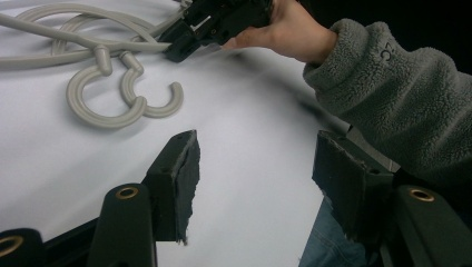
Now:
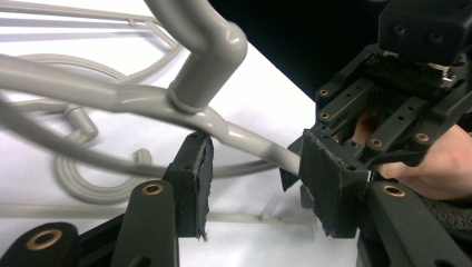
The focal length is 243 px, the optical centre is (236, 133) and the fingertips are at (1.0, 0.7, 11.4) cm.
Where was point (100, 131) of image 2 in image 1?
[145, 69]
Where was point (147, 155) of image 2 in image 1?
[180, 86]
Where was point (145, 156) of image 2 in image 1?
[179, 86]
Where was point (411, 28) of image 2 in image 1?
out of view
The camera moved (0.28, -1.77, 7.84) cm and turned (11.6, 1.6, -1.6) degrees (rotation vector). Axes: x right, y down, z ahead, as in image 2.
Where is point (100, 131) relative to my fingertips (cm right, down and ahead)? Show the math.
In image 1: (145, 69)
Lens distortion: small
Without the rotation = (145, 69) rotated by (-11.6, -1.6, 1.6) degrees = (141, 117)
Parallax in x = 141 - 100 = 41 px
Pixels from centre = 141 - 236 = -95 px
Depth = (focal length · move right - pixels from centre · move ahead) / parallax = (243 · 0.28 - (-95) · 7.84) / 41 = (68.04 - (-744.8)) / 41 = 812.84 / 41 = 19.8 cm
Right of the camera = (x - centre x) · depth / focal length = (100 - 236) · 19.8 / 243 = -11.1 cm
Down from the camera = (y - centre y) · depth / focal length = (131 - 133) · 19.8 / 243 = -0.2 cm
From the fingertips = (right, down, depth) - fingertips = (-11.1, -0.2, 19.8) - (1.0, 0.7, 11.4) = (-12.1, -0.9, 8.4) cm
Would closing now pinch that exact spot? no
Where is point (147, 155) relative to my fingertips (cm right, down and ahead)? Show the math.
In image 1: (180, 86)
Lens distortion: small
Without the rotation = (180, 86) rotated by (-11.6, -1.6, 1.6) degrees = (175, 134)
Parallax in x = 175 - 147 = 28 px
Pixels from centre = 175 - 236 = -61 px
Depth = (focal length · move right - pixels from centre · move ahead) / parallax = (243 · 0.28 - (-61) · 7.84) / 28 = (68.04 - (-478.24)) / 28 = 546.28 / 28 = 19.5 cm
Right of the camera = (x - centre x) · depth / focal length = (147 - 236) · 19.5 / 243 = -7.1 cm
Down from the camera = (y - centre y) · depth / focal length = (155 - 133) · 19.5 / 243 = 1.8 cm
From the fingertips = (right, down, depth) - fingertips = (-7.1, 1.8, 19.5) - (1.0, 0.7, 11.4) = (-8.1, 1.1, 8.1) cm
Would closing now pinch that exact spot? no
